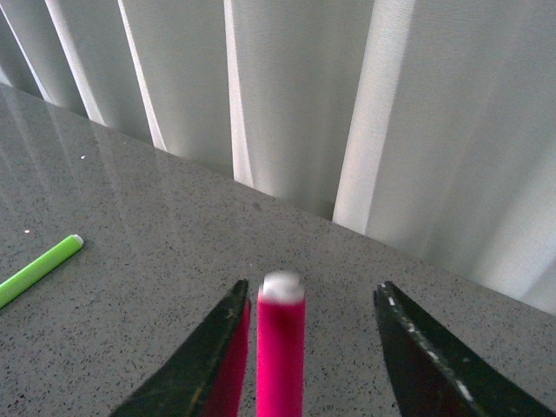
How far is the green marker seen at x=72, y=243 laterally from where the fingertips are (m)? A rough figure will do. Format: JSON Count right as positive.
Answer: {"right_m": -0.21}
What movement along the gripper's own three axes takes its tips to the pink pen seen at x=282, y=369 (m)? A rough figure will do. Format: JSON Use signs: + is right and down and forward.
Answer: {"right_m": -0.01, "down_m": 0.02, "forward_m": -0.01}
How far forward is the green marker seen at x=72, y=243, measured from the fingertips along where the gripper points (m)? A rough figure will do. Format: JSON
Answer: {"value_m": 0.20}
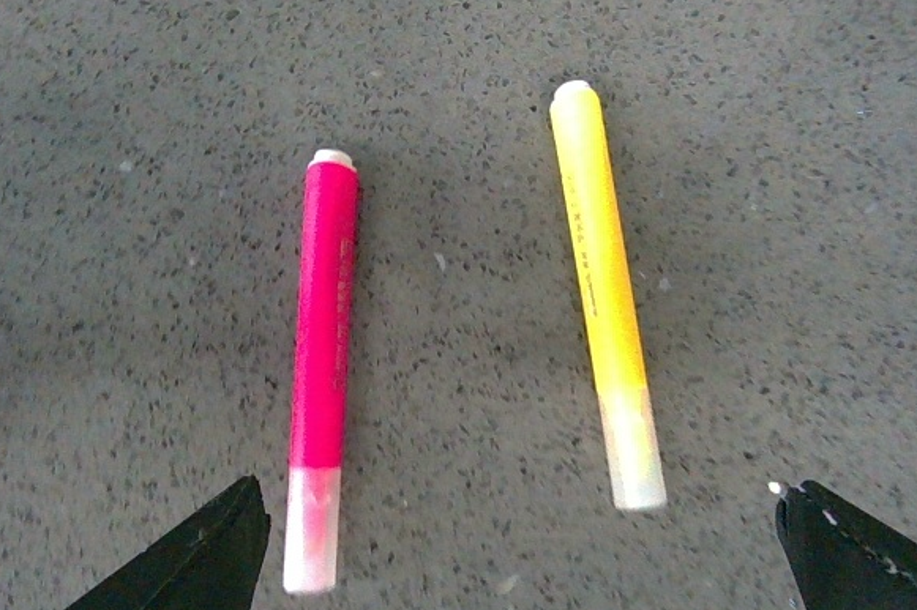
How far is the pink pen seen at x=332, y=180 laterally from where the fingertips are (m)? A rough figure will do. Format: JSON Positive means right.
Answer: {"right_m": -0.05}
What movement along the gripper's own three axes takes its tips to the yellow marker seen at x=578, y=122 (m)? A rough figure will do. Format: JSON Positive means right and down and forward.
Answer: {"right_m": 0.03, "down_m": -0.04, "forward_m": 0.12}
How far forward is the pink pen seen at x=332, y=180, measured from the fingertips along where the gripper points (m)? A rough figure will do. Format: JSON
Answer: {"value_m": 0.11}
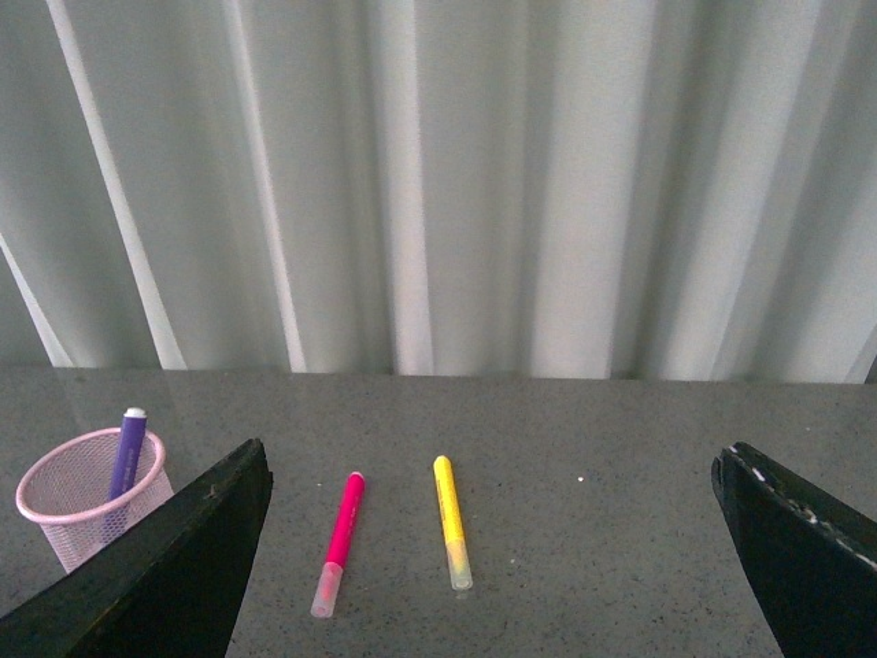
How far is the pink pen seen at x=339, y=547 laterally from where the fingertips are (m)? A rough figure will do. Format: JSON Positive means right.
Answer: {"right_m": -0.09}
How far forward is the pink pen seen at x=339, y=547, measured from the fingertips along where the gripper points (m)? A rough figure will do. Format: JSON
Answer: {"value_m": 0.21}
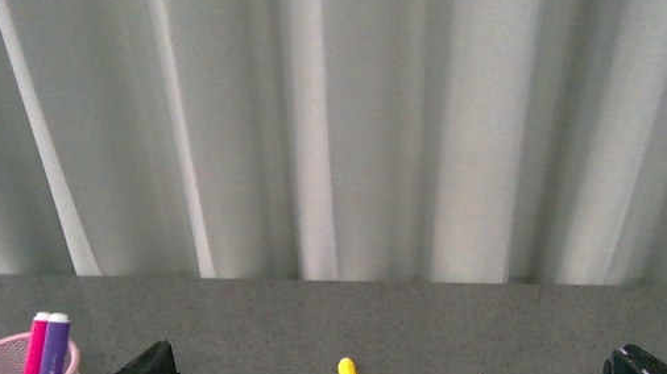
How far is the purple pen seen at x=57, y=321 laterally from where the fingertips are (m)? A rough figure will do. Format: JSON Count right as positive.
Answer: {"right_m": -0.22}
How far forward is the purple pen seen at x=57, y=321, measured from the fingertips along where the gripper points (m)? A rough figure will do. Format: JSON
Answer: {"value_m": 0.23}
